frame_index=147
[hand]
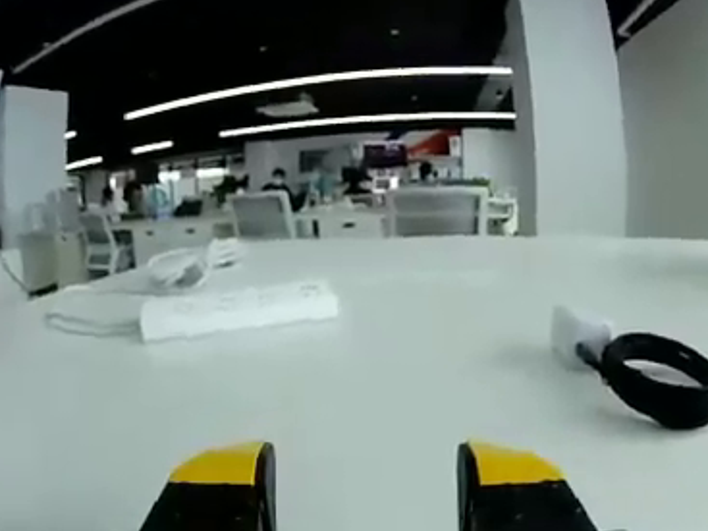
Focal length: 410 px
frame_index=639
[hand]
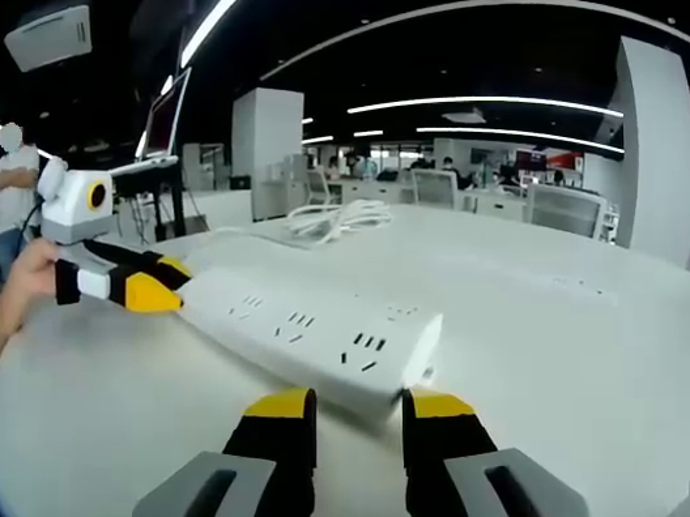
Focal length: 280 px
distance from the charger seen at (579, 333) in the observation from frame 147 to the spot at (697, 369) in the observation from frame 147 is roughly 9.7 cm
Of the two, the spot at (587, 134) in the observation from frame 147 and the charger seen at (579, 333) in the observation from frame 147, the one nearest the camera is the charger seen at (579, 333) in the observation from frame 147.
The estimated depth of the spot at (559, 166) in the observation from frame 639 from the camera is 385.7 cm.
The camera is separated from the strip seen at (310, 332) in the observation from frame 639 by 15.6 cm.
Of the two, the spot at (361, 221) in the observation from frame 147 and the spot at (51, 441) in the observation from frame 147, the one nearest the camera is the spot at (51, 441) in the observation from frame 147.
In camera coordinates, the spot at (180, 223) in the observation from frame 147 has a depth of 286.0 cm.
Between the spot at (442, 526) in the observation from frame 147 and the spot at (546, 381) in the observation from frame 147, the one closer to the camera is the spot at (442, 526) in the observation from frame 147.
